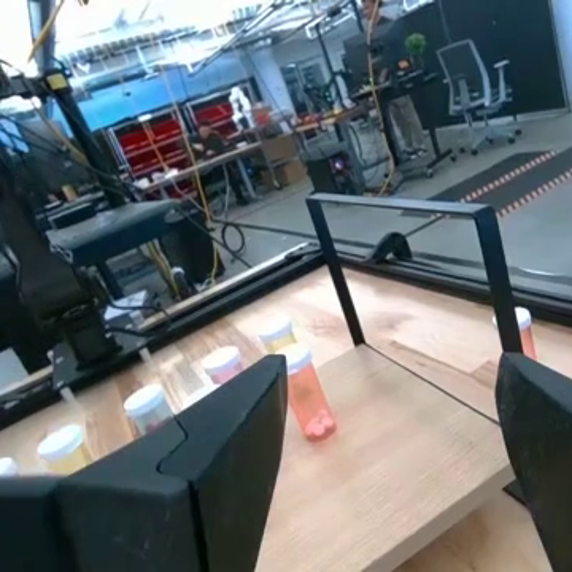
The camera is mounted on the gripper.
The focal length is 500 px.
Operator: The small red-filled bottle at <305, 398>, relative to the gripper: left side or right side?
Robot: Left.
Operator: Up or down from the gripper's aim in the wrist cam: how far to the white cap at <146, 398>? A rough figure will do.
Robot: Down 15 cm.
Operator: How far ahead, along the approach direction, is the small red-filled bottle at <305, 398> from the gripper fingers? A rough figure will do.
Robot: About 20 cm.
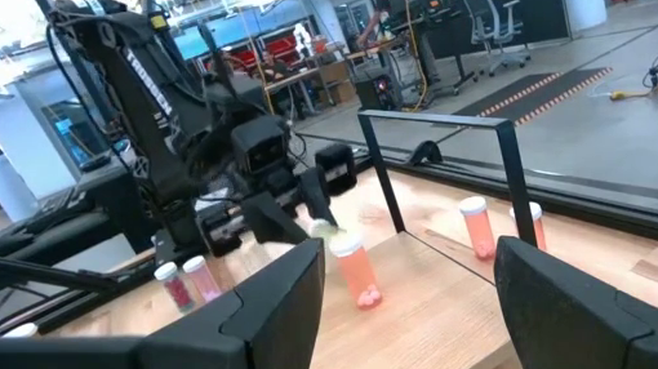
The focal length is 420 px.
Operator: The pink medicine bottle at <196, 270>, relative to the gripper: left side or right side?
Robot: Left.
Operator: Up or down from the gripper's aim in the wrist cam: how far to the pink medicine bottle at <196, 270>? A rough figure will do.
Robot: Down 19 cm.
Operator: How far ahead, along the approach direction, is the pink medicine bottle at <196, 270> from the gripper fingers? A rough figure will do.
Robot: About 29 cm.
